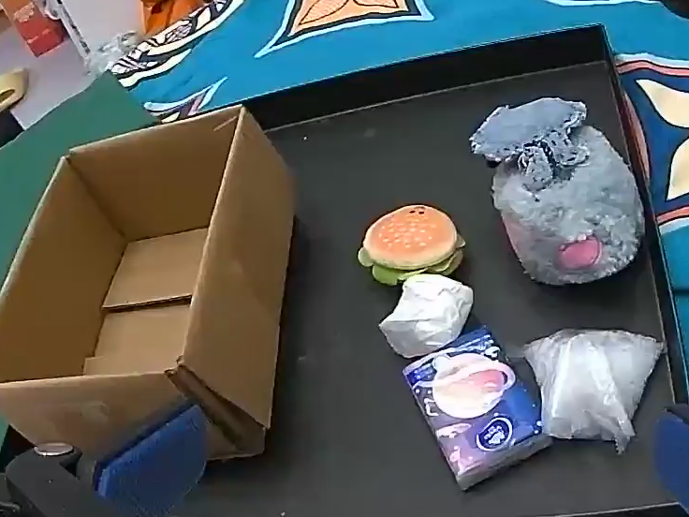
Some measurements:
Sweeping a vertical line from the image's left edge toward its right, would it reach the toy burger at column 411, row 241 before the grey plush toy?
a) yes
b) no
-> a
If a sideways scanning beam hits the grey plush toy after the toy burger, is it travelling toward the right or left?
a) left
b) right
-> b
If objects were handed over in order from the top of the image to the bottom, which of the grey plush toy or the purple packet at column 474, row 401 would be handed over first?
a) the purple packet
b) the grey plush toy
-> b
